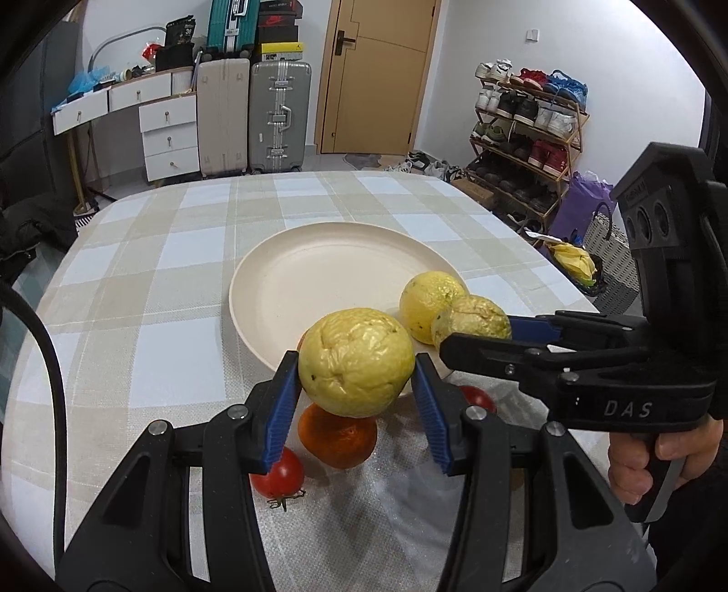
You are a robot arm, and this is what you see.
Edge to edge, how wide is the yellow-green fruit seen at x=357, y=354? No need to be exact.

5 cm

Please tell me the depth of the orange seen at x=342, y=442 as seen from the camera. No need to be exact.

13 cm

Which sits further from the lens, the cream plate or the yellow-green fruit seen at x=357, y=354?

the cream plate

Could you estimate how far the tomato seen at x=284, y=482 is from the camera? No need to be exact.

13 cm

